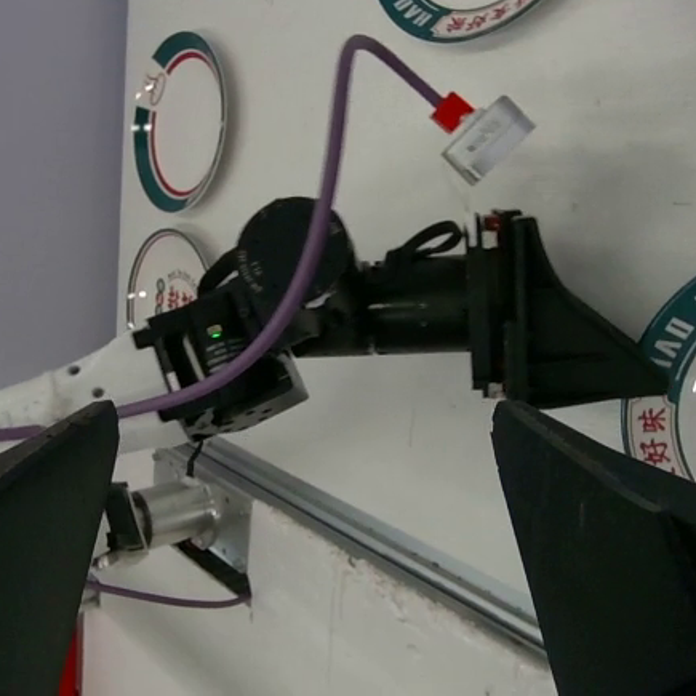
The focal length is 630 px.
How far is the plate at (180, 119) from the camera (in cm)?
70.1
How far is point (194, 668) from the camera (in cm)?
76.1
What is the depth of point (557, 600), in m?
0.11
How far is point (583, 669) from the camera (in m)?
0.10
